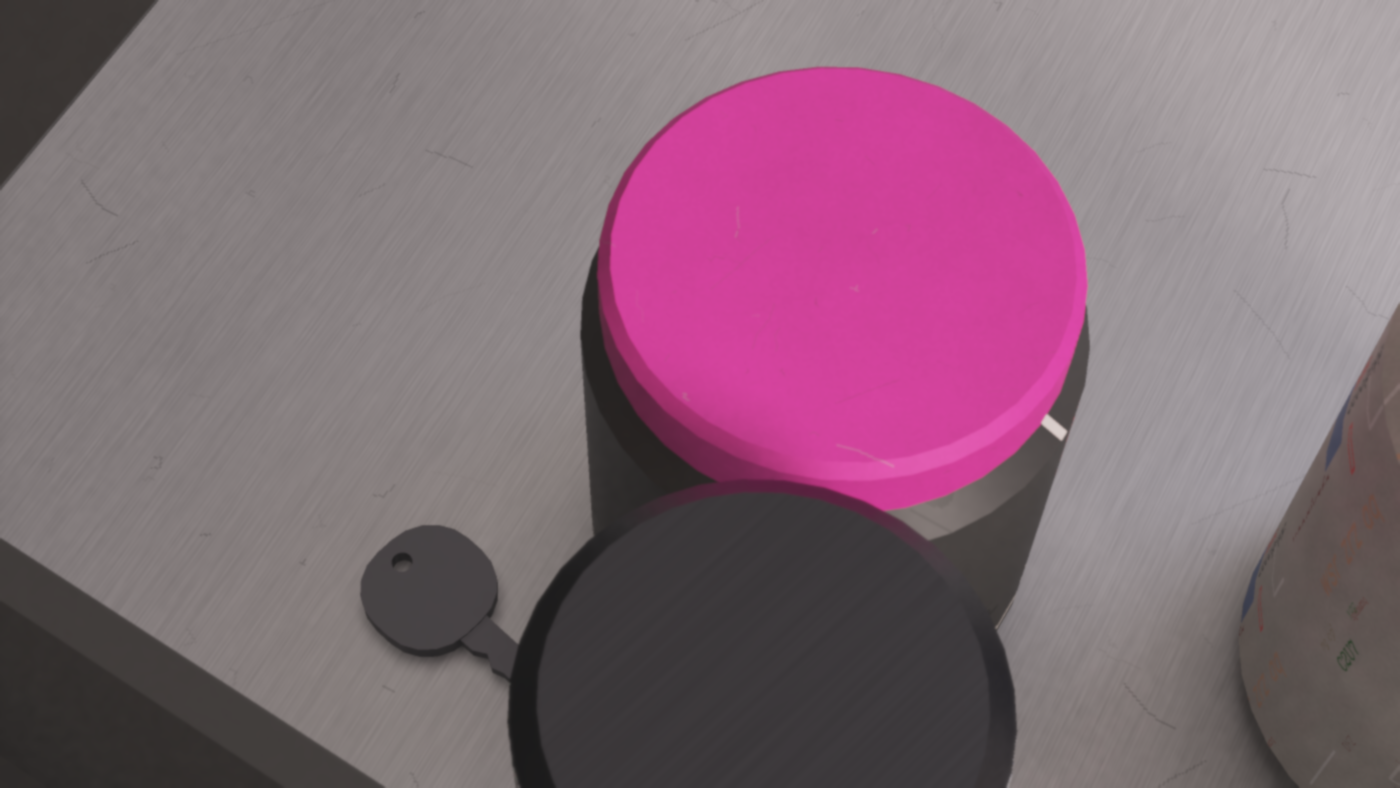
Operator: Which is nearer to the camera, would you say: the key @ x=437, y=597 or the spot at pixel x=695, y=474? Return JSON.
Robot: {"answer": "spot at pixel x=695, y=474"}
Operator: What is the distance between the camera and the jar @ x=841, y=312 (mm)? Return JSON.
Robot: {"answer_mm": 346}
Operator: Give me the depth of the spot at pixel x=1138, y=634. Use mm. Return JSON.
Robot: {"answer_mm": 427}
